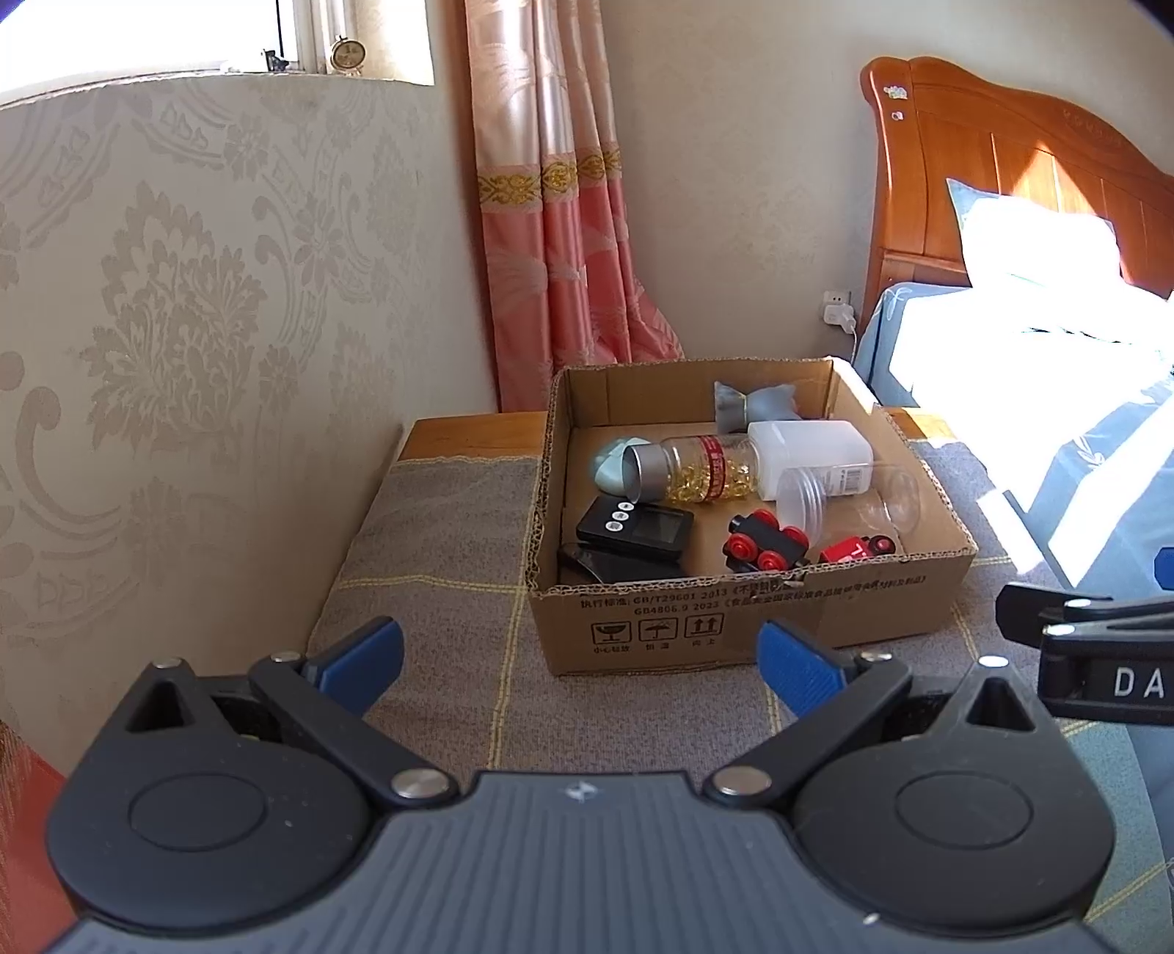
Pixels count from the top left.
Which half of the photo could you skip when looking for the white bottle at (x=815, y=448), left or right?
Left

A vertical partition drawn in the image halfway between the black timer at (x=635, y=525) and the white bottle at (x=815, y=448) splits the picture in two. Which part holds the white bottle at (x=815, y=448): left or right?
Right

